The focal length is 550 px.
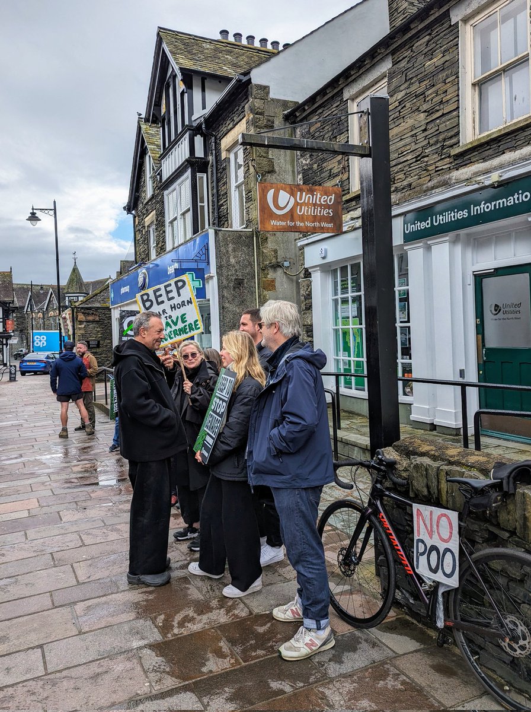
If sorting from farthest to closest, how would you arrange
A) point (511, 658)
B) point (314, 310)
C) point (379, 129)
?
point (314, 310)
point (379, 129)
point (511, 658)

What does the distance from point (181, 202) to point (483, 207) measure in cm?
1045

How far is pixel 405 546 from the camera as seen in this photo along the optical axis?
335 centimetres

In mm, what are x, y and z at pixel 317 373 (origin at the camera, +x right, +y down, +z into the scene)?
(298, 100, 3137)

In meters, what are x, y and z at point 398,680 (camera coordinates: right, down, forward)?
(0.68, 1.65, 2.79)

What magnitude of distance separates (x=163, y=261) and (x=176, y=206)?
2242 mm

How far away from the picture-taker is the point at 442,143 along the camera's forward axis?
756 cm

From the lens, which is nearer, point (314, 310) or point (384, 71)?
point (384, 71)

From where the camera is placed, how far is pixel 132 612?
365 centimetres

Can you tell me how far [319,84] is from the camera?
1198cm

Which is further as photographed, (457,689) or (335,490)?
(335,490)

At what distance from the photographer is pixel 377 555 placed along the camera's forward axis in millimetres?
3668

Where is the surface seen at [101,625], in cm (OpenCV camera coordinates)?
(-105, 172, 349)

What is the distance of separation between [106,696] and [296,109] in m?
10.6

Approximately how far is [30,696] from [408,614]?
2.20 metres

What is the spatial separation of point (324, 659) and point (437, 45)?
307 inches

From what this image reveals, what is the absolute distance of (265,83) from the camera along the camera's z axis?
11641 millimetres

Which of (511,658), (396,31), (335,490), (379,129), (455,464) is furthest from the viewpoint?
(396,31)

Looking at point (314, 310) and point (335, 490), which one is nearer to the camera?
point (335, 490)

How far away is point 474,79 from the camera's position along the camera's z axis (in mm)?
7160

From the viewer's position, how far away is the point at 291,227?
8719mm

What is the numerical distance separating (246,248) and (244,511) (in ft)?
29.5

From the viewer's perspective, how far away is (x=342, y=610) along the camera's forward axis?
343 cm
